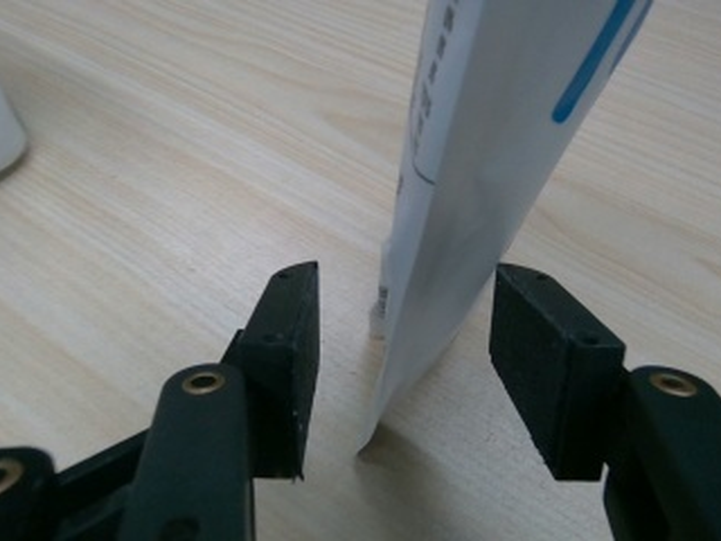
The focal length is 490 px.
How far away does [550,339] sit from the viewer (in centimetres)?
7.6

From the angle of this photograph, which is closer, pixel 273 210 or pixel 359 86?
pixel 273 210

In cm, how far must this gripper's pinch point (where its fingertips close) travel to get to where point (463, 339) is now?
4.7

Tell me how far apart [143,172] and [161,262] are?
0.145 ft

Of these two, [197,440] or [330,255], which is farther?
[330,255]

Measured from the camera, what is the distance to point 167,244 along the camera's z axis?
16.3cm

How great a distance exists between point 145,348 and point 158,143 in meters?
0.09

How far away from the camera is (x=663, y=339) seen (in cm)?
15.7

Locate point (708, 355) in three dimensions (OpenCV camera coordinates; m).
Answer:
(0.112, 0.027, 0.155)

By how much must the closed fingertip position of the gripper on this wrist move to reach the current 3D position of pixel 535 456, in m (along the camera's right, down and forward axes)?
(0.038, 0.044, 0.019)

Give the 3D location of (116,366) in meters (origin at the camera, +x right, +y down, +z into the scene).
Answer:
(-0.068, 0.027, 0.137)

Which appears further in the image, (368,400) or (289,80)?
(289,80)

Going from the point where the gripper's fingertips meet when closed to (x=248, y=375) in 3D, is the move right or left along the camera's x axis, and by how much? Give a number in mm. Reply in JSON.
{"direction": "left", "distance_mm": 26}

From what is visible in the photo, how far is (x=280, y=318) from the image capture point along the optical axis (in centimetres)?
7.8

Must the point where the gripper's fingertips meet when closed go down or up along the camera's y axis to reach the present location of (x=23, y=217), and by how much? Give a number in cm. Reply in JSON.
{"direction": "up", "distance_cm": 2.4}

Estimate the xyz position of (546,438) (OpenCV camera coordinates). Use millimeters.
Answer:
(30, 27, 78)

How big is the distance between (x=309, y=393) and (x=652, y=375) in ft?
0.17

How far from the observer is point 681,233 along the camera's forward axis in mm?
186

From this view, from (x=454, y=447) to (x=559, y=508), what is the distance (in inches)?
1.18

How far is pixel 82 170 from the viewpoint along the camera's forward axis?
0.18 m

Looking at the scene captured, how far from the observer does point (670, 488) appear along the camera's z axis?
53 millimetres

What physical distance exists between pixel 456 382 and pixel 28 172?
0.548 ft

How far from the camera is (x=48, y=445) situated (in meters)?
0.12

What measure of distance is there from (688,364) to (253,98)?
19.3cm

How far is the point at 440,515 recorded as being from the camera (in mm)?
121

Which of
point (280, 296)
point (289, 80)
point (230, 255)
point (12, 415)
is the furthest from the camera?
point (289, 80)

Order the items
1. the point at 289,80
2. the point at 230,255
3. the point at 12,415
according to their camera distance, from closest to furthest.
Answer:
1. the point at 12,415
2. the point at 230,255
3. the point at 289,80
